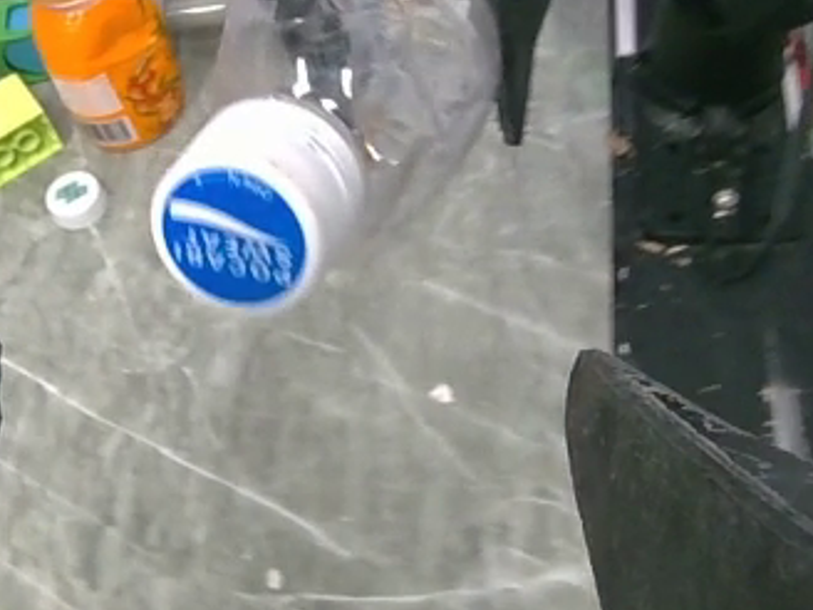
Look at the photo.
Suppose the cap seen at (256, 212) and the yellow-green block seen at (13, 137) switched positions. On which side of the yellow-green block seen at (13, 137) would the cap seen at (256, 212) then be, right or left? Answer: Left
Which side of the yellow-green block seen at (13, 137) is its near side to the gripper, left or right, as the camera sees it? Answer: Right
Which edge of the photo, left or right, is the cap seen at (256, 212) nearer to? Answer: Left
